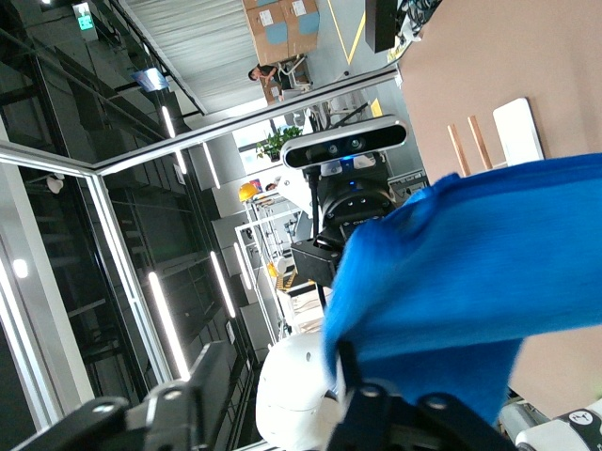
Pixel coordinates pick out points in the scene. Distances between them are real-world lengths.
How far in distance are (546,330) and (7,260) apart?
0.993 m

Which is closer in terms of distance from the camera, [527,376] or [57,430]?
[57,430]

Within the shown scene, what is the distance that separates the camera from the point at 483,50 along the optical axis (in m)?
0.862

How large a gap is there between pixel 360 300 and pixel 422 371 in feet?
0.155

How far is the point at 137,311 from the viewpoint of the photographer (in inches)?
51.25

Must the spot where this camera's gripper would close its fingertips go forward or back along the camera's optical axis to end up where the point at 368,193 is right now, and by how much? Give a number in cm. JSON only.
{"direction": "forward", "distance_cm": 8.8}

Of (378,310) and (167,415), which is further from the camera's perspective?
(378,310)

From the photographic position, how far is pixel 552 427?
2.388 feet

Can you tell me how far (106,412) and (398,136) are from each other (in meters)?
0.224

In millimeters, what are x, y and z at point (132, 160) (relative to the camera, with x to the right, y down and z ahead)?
(-631, -247, 1334)

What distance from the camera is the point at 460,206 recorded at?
0.152 m

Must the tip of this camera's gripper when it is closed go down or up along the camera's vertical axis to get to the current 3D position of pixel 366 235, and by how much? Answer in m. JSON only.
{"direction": "up", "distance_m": 0.056}

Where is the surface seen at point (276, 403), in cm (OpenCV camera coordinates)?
(-2.5, 16.1, 32.9)

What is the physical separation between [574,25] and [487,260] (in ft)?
2.283

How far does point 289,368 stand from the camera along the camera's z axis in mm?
320

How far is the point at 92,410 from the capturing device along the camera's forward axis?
104 millimetres

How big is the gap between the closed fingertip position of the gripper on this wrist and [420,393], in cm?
6.4

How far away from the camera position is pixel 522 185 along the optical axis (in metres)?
0.152

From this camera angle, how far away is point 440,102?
1145mm

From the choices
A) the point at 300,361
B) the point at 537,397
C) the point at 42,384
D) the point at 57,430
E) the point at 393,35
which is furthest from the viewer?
the point at 393,35

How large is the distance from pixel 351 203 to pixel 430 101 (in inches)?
43.89

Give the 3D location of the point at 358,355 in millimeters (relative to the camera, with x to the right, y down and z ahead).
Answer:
(23, 54, 153)

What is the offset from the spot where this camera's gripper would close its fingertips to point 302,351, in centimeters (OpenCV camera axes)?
(1.0, 5.1, 15.9)

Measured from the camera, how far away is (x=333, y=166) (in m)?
0.257

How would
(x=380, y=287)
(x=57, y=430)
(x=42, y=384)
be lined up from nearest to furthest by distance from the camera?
(x=57, y=430) → (x=380, y=287) → (x=42, y=384)

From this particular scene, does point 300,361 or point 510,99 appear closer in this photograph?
point 300,361

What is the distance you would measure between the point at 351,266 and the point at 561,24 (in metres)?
0.757
